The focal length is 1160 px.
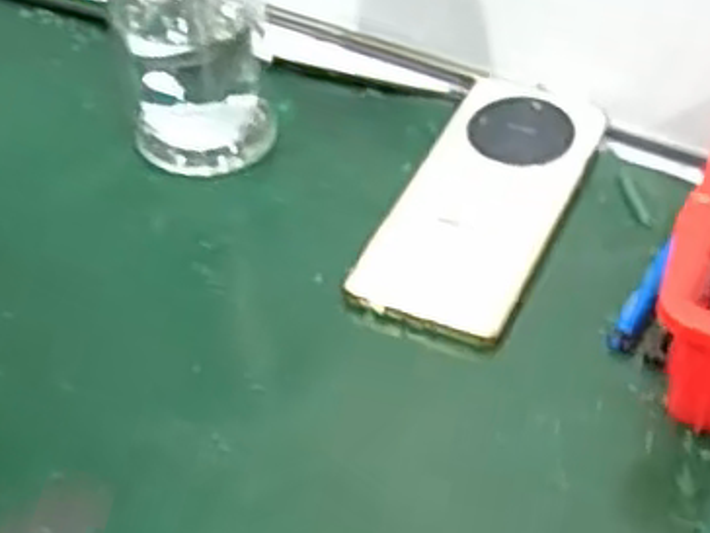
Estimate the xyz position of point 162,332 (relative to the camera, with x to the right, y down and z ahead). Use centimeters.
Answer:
(-8.1, 2.8, 53.0)

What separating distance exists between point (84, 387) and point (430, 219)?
0.167 metres

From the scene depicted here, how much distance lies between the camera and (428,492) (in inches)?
18.34

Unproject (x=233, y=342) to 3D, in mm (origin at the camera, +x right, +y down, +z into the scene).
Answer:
(-51, 32, 523)

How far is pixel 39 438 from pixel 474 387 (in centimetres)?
17.4

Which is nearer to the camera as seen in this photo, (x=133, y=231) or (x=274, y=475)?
(x=274, y=475)

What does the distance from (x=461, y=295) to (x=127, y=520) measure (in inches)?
6.57

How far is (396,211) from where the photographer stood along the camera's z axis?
1.845 feet

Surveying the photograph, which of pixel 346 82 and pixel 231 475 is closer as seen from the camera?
pixel 231 475

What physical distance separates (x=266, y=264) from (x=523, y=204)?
125mm

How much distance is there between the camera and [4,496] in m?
0.477

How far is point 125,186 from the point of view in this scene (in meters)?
0.600

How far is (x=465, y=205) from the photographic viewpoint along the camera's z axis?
55.9cm

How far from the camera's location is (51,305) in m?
0.546

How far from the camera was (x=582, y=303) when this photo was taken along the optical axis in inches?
20.79

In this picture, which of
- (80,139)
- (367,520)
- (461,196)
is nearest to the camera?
(367,520)

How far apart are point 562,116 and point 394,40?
0.119m

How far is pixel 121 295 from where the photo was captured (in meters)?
0.547

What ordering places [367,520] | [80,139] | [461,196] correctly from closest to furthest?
[367,520]
[461,196]
[80,139]

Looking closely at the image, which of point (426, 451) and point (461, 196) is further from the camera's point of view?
point (461, 196)

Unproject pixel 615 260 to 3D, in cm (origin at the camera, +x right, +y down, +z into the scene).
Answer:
(12.5, -0.3, 54.6)

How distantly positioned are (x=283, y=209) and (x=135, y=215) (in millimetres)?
68

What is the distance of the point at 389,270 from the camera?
1.770 ft
